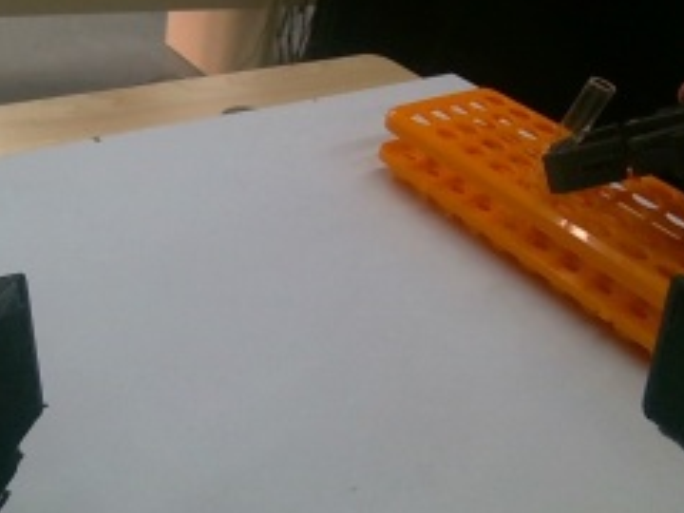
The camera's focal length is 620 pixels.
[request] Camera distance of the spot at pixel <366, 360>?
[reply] 302 millimetres.
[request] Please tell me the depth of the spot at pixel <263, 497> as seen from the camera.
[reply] 228 millimetres.
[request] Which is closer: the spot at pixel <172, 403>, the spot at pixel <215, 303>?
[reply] The spot at pixel <172, 403>.
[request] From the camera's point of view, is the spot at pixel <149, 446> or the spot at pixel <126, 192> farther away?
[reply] The spot at pixel <126, 192>.
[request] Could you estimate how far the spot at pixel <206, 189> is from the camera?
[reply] 384 millimetres.
